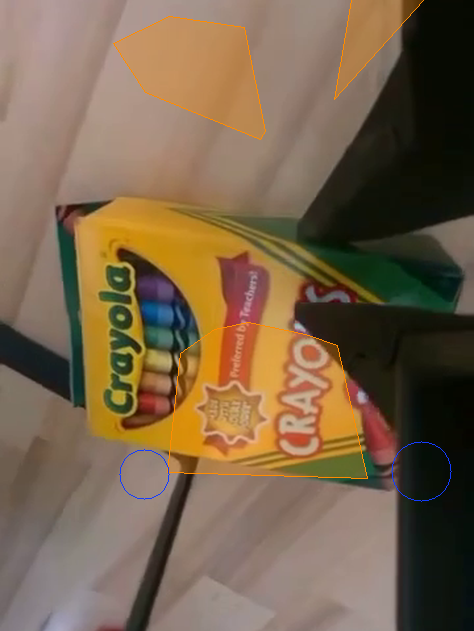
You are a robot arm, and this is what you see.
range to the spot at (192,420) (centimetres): 12.8
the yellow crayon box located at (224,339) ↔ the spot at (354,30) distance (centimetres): 8.5
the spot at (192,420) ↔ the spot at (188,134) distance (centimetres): 8.3
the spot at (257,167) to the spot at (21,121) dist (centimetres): 7.1
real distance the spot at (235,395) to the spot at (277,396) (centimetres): 1.2
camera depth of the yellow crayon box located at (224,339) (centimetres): 11.5
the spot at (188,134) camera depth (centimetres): 11.9
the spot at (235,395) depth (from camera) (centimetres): 12.2
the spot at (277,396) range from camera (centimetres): 12.0
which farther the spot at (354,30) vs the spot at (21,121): spot at (21,121)
